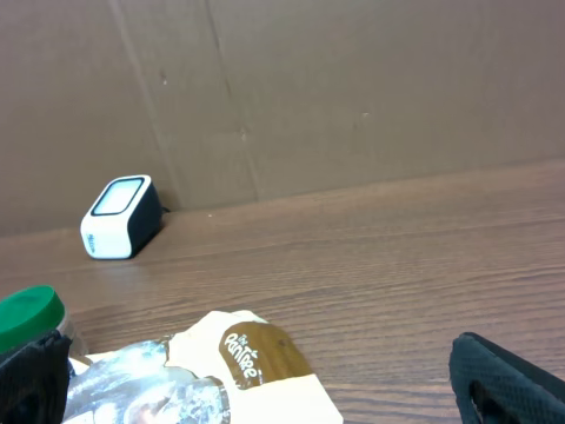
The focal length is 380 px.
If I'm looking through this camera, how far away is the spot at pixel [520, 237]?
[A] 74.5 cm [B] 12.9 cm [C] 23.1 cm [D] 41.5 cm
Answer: [D]
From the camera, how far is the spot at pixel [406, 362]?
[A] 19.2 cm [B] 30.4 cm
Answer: [B]
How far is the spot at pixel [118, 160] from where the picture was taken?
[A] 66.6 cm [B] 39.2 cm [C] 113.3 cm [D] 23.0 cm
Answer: [A]
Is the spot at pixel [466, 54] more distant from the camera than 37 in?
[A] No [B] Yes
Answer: [A]
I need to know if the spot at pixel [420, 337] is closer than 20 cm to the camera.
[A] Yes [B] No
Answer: [B]
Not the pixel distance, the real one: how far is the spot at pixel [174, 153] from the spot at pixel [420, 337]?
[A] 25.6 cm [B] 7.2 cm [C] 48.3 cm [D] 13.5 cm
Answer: [C]
